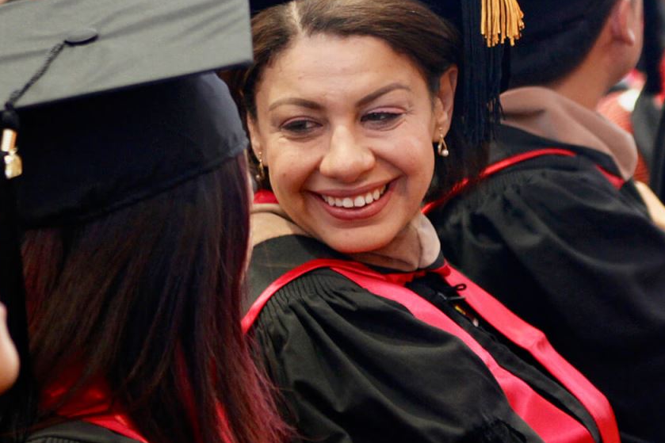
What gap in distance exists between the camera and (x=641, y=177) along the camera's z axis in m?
7.67

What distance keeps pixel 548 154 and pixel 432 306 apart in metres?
0.87

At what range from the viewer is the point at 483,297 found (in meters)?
4.96

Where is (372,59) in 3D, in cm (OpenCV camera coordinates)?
(6, -24, 433)

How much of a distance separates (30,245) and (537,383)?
1.71 metres

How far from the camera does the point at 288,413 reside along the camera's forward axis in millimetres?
4069

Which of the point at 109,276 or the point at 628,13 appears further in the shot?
the point at 628,13

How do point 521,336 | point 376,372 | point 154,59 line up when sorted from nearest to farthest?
point 154,59 < point 376,372 < point 521,336

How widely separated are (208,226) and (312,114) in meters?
1.18

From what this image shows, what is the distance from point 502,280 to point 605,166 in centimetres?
44

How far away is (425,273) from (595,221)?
0.62m

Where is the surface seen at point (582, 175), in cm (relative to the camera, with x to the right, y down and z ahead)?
(46, -8, 532)

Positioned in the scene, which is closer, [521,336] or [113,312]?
[113,312]

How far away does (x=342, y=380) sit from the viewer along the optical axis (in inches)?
162

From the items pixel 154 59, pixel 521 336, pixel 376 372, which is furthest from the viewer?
pixel 521 336

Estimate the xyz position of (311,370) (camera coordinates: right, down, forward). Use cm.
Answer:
(-3, 21, 410)

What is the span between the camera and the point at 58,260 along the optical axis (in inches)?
124

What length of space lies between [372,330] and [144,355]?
1.11 m

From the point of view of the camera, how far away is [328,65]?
4304 mm

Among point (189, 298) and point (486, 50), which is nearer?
point (189, 298)

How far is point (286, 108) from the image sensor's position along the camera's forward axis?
4.36m

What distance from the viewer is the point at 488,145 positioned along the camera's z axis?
490cm

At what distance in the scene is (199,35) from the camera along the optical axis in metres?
3.08
